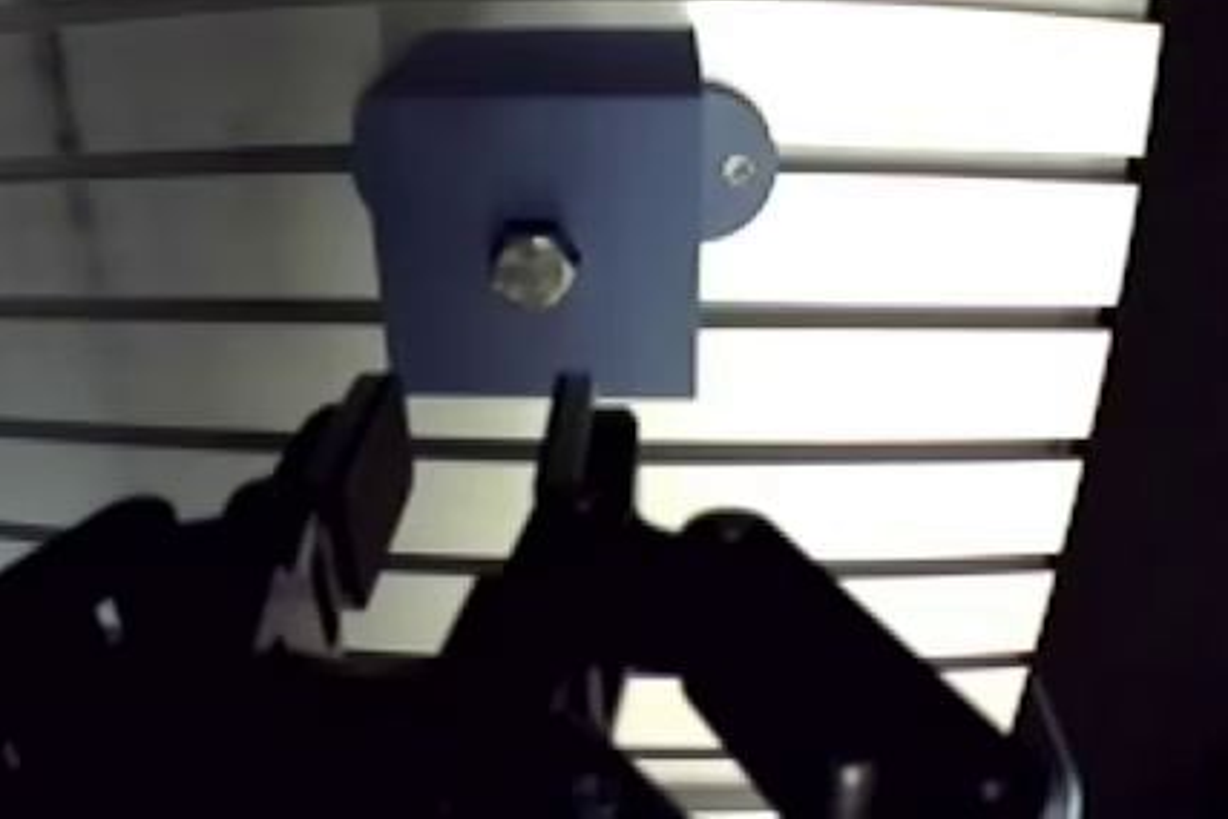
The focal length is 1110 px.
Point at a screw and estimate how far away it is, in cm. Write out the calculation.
Position in the image: (536, 268)
Edges: (493, 271), (576, 271)
Span in the image = 576 - 493 = 83 px
Actual span: about 1.8 cm
Distance from the camera = focal length * actual span / span in the image = 1110 * 1.8 / 83 = 24.1 cm
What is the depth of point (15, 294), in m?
0.327
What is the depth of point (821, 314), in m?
0.336
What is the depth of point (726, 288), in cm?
32.6
